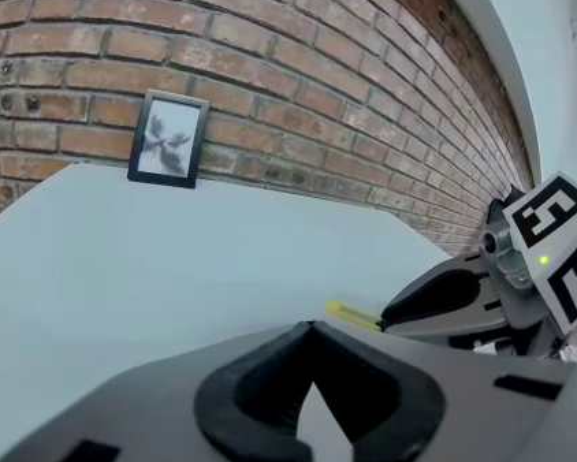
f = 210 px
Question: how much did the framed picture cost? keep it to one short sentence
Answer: i can't tell what the framed picture cost from a photo.

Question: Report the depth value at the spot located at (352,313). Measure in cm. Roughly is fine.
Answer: 18 cm

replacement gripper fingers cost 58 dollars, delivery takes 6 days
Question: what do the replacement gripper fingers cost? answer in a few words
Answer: 58 dollars

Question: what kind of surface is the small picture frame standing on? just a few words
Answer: a plain white tabletop

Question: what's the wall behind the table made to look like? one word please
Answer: brick

